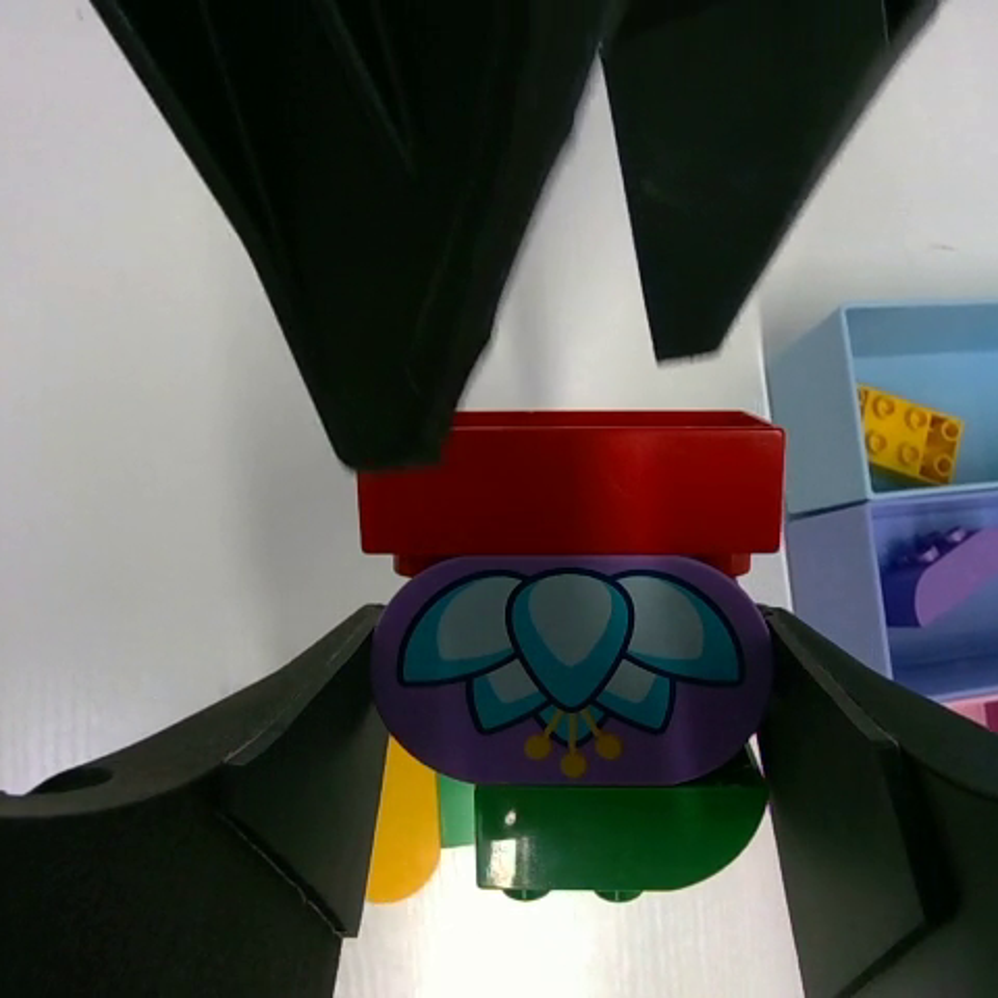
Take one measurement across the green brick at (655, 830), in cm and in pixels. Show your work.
True size ≈ 4.6 cm
Edges: (477, 854), (762, 816)
Size in pixels = sqrt((762 - 477)^2 + (854 - 816)^2) = 288 px
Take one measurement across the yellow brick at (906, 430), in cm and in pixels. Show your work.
True size ≈ 3.3 cm
Edges: (890, 476), (916, 404)
Size in pixels = sqrt((916 - 890)^2 + (476 - 404)^2) = 77 px
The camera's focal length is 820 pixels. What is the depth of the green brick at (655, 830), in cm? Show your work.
Distance = focal length * true size / size in pixels = 820 * 4.6 / 288 = 13.1 cm
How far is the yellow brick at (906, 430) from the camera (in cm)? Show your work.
Distance = focal length * true size / size in pixels = 820 * 3.3 / 77 = 35.1 cm
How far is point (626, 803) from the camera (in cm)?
13.1
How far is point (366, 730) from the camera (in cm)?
12.3
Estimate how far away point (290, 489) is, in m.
0.324
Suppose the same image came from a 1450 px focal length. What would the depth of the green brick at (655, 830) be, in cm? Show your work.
Distance = focal length * true size / size in pixels = 1450 * 4.6 / 288 = 23.2 cm
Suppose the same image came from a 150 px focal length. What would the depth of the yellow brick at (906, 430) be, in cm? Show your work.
Distance = focal length * true size / size in pixels = 150 * 3.3 / 77 = 6.4 cm
